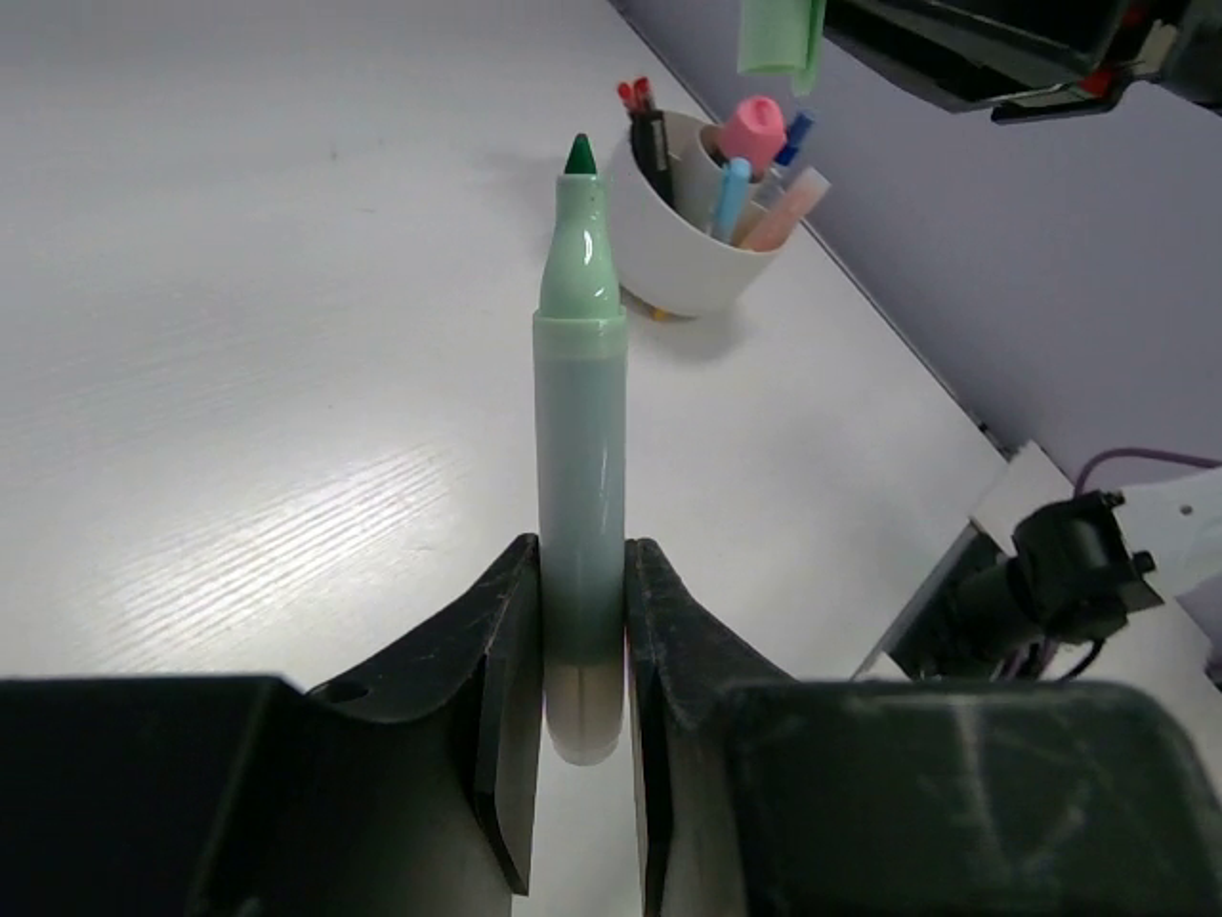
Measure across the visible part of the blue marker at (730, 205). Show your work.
Real size ≈ 5.8 cm
Endpoints: (722, 242), (740, 160)
Apparent size = √((740 − 722)² + (242 − 160)²) = 84 px
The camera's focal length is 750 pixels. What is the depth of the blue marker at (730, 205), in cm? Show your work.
Distance from the camera = focal length × real size / apparent size = 750 × 5.8 / 84 = 51.8 cm
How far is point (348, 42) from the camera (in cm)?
58.9
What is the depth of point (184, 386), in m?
0.388
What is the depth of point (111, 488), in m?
0.347
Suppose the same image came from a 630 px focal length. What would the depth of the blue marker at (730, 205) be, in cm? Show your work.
Distance from the camera = focal length × real size / apparent size = 630 × 5.8 / 84 = 43.5 cm
